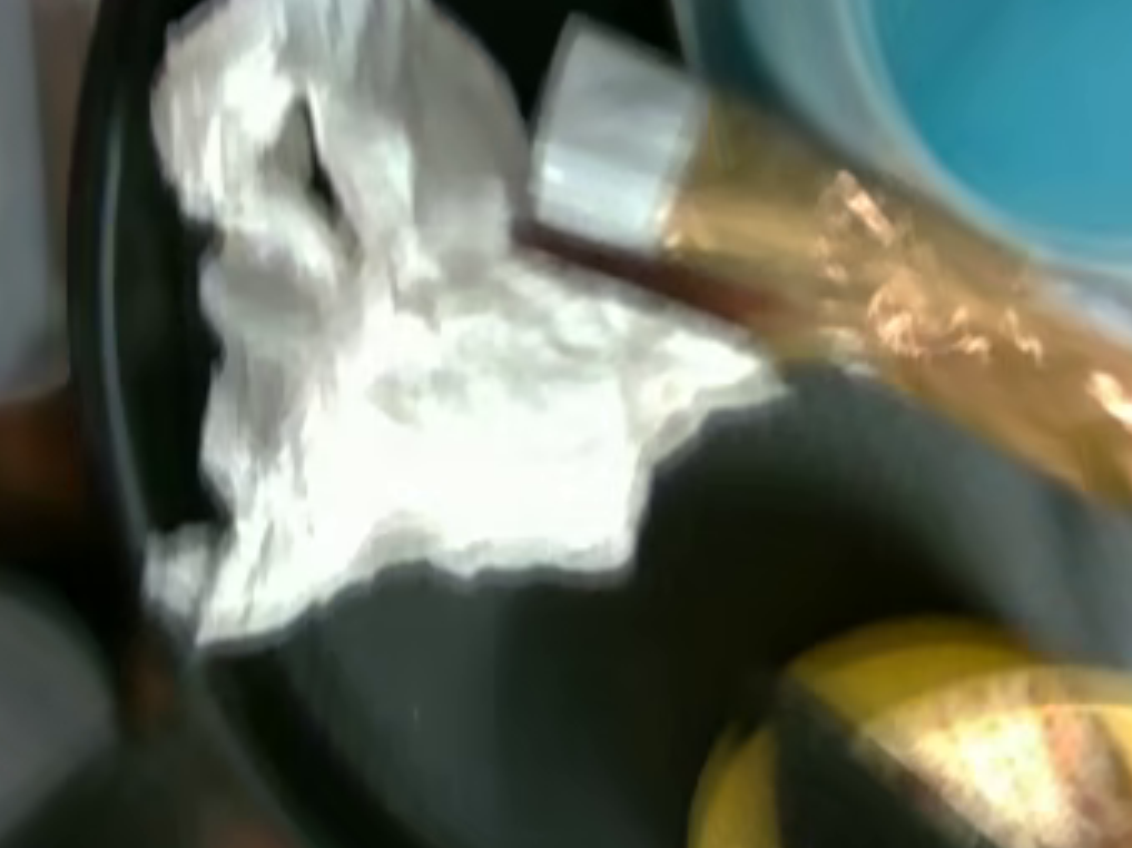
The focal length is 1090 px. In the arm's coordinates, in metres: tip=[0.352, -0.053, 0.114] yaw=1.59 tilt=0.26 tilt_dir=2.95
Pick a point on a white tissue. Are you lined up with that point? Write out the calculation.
White tissue: pixel (462, 392)
Going straight down, the gripper lands at: (462, 424)
Offset right in the picture ≈ -0.001 m
Offset up in the picture ≈ 0.006 m
Picture right, in the arm's axes = (cos(yaw), sin(yaw)) = (cos(1.59), sin(1.59)) = (-0.019, 1.000)
Picture up, in the arm's axes = (-sin(yaw), cos(yaw)) = (-1.000, -0.019)
Move = offset right × picture right + offset up × picture up = -0.001 × (-0.019, 1.000) + 0.006 × (-1.000, -0.019) = (-0.006, -0.001) m
Target = tip + move = (0.352, -0.053) + (-0.006, -0.001) = (0.346, -0.054) m
Length of the move = √((-0.006)² + (-0.001)²) = 0.006 m
Lined up (within 0.02 m)? 0.006 < 0.02, so yes
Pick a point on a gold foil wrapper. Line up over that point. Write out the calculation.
Gold foil wrapper: pixel (899, 295)
Going straight down, the gripper lands at: (462, 424)
Offset right in the picture ≈ 0.067 m
Offset up in the picture ≈ 0.026 m
Picture right, in the arm's axes = (cos(yaw), sin(yaw)) = (cos(1.59), sin(1.59)) = (-0.019, 1.000)
Picture up, in the arm's axes = (-sin(yaw), cos(yaw)) = (-1.000, -0.019)
Move = offset right × picture right + offset up × picture up = 0.067 × (-0.019, 1.000) + 0.026 × (-1.000, -0.019) = (-0.027, 0.067) m
Target = tip + move = (0.352, -0.053) + (-0.027, 0.067) = (0.325, 0.014) m
Length of the move = √((-0.027)² + 0.067²) = 0.072 m
Lined up already (within 0.02 m)? 0.072 ≥ 0.02, so no
